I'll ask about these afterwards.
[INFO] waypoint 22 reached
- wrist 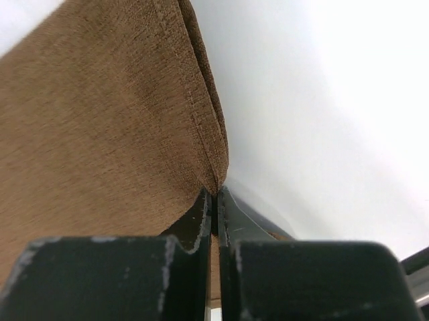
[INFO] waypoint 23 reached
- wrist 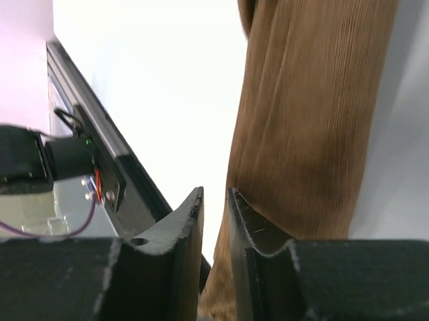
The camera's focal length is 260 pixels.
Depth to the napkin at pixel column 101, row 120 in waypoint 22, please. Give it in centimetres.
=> Somewhere near 15.7 cm.
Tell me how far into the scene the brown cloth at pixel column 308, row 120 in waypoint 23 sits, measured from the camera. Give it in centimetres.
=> Approximately 11.8 cm.
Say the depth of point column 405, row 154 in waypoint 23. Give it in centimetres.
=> Looks like 11.5 cm.
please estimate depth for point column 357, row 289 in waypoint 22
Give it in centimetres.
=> It's about 3.1 cm away.
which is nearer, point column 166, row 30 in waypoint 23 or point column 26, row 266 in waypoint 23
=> Point column 26, row 266 in waypoint 23 is in front.
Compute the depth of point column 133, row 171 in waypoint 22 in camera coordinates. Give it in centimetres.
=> 17.0 cm.
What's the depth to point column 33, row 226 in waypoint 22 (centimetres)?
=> I'd estimate 20.5 cm.
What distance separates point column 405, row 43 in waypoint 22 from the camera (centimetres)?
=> That's 13.6 cm.
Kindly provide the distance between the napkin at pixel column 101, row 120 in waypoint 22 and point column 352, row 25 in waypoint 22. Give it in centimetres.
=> Around 14.9 cm, point to point.
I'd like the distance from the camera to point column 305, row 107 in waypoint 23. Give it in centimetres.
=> 11.8 cm or so.
